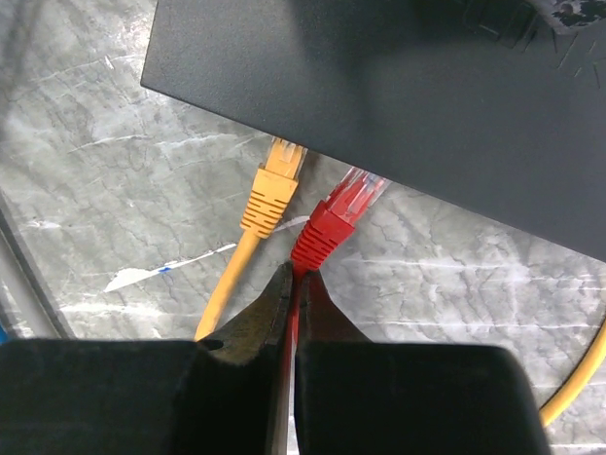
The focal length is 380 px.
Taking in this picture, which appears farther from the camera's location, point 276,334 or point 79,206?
point 79,206

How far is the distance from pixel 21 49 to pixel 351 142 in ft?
0.350

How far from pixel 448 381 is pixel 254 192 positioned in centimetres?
10.2

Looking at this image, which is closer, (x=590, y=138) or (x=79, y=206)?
(x=590, y=138)

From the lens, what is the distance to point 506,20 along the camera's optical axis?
9.6 centimetres

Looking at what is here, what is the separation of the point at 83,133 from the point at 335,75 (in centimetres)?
8.8

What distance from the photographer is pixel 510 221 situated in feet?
0.387

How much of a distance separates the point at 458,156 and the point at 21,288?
0.549ft

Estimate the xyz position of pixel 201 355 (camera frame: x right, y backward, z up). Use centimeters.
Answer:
(-1.0, -3.7, -1.2)

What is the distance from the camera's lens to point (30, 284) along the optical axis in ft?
0.496

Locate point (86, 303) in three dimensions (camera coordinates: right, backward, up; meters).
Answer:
(-0.087, -0.155, -0.031)

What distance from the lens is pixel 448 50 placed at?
9.8 cm

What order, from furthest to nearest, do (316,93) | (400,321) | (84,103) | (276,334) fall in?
1. (400,321)
2. (84,103)
3. (316,93)
4. (276,334)

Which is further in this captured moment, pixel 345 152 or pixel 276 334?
pixel 345 152

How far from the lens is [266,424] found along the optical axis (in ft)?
0.202

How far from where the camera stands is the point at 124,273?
0.150 metres

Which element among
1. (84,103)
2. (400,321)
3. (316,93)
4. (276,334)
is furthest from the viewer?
(400,321)

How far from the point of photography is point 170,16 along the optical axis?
97 millimetres

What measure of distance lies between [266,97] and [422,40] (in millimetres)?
43

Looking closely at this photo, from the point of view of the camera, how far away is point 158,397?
0.032 m

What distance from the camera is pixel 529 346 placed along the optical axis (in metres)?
0.169

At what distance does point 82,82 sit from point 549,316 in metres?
0.202

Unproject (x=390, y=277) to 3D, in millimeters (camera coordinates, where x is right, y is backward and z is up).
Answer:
(35, -154, -20)
